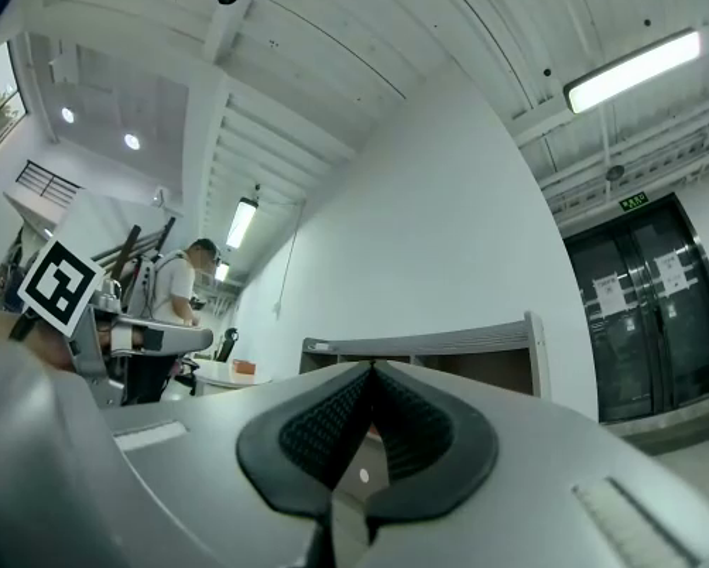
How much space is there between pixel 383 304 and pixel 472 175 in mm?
543

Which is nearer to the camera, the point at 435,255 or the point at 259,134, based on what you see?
the point at 435,255

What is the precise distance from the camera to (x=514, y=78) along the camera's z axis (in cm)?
78.9

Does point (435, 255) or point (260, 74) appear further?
point (260, 74)

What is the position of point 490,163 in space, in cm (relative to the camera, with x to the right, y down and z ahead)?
(42.6, -37.4, 52.3)

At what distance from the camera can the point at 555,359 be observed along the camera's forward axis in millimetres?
307

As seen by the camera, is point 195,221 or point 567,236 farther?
point 195,221

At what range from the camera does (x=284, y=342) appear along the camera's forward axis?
149.0cm

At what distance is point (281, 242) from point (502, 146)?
2.486m

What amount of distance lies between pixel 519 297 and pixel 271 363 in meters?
1.671

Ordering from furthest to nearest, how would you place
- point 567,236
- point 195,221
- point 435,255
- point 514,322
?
point 195,221 > point 567,236 > point 435,255 > point 514,322

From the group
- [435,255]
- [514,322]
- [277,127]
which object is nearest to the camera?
[514,322]

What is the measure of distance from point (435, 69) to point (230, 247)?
381.8cm

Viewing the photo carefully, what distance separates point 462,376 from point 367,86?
169.0 cm

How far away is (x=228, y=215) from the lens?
105.06 inches

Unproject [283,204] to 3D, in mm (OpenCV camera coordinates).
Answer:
(-862, -930, 2373)

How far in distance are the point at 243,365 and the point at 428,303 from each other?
1409 mm

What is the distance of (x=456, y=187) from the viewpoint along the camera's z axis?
61.9 cm

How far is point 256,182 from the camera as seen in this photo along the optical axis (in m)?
2.087

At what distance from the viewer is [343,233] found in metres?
1.207

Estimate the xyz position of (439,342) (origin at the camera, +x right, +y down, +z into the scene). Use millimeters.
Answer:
(218, 156, 523)

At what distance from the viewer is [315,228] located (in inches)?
65.28

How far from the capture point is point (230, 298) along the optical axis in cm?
472.7
